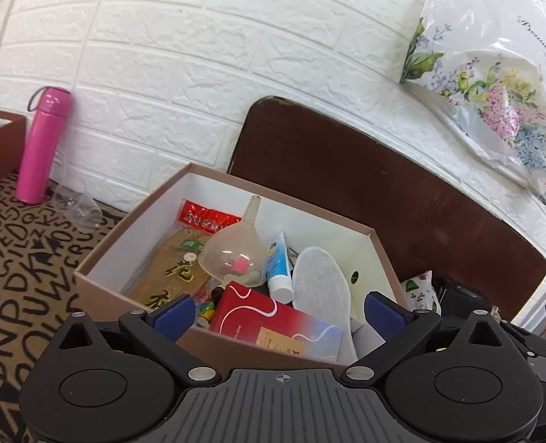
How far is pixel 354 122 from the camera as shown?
36.1 cm

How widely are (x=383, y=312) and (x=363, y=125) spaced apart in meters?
0.321

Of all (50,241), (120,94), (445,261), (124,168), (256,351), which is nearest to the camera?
(256,351)

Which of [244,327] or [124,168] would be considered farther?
[124,168]

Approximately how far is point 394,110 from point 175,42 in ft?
1.102

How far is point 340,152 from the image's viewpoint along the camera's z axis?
366 mm

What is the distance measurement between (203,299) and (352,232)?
249 mm

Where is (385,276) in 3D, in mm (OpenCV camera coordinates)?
(145, 71, 323)

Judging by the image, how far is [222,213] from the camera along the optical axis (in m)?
0.406

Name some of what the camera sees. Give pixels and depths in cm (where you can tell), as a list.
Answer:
- red packet [256,318]: 24.3 cm
- floral bag [493,95]
- cloth [22,275]
- blue-and-white tube [279,271]: 32.5 cm
- dark brown board [396,210]: 40.0 cm
- clear funnel [234,253]

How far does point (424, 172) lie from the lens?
0.368m

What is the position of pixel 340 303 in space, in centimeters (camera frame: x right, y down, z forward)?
(8.3, 10.0, 31.3)

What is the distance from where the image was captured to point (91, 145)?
0.377 metres

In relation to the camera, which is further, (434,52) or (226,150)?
(226,150)

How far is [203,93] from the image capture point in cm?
34.6

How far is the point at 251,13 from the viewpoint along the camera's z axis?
0.289m

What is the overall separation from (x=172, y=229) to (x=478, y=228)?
54.0cm

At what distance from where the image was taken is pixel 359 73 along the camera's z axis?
32.6 cm
